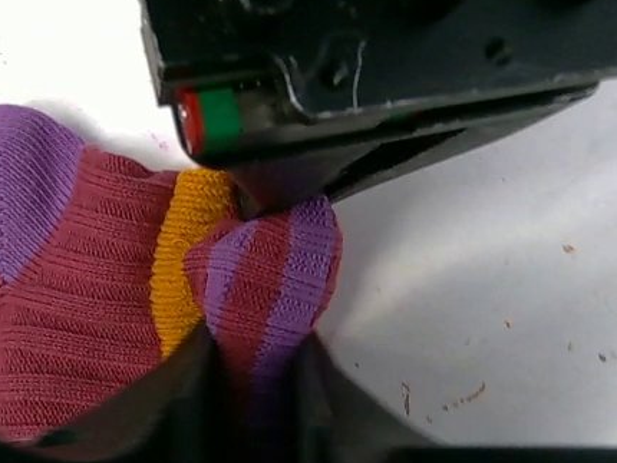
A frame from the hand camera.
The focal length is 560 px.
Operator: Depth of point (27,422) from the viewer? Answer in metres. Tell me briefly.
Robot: Point (27,422) sits 0.14 m from the camera.
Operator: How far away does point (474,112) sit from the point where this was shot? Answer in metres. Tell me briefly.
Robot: The depth of point (474,112) is 0.08 m.
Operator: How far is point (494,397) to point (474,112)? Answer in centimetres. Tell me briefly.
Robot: The direct distance between point (494,397) and point (474,112) works out to 10 cm.
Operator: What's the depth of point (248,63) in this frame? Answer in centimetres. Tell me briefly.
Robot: The camera is separated from point (248,63) by 6 cm.
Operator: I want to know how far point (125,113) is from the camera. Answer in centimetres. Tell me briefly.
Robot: Point (125,113) appears at a camera distance of 17 cm.
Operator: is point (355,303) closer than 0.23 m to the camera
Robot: yes
